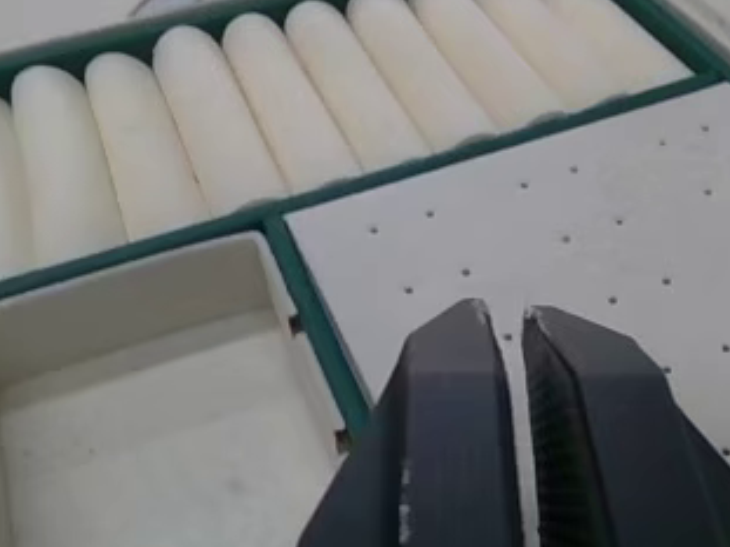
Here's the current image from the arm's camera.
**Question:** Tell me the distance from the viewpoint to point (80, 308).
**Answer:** Around 14cm

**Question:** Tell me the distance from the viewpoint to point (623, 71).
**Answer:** Around 18cm

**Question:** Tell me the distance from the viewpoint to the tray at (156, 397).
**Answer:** Around 14cm

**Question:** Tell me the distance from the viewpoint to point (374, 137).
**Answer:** Around 17cm

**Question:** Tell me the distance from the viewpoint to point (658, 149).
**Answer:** Around 16cm

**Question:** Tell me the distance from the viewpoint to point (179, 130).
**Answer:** Around 18cm

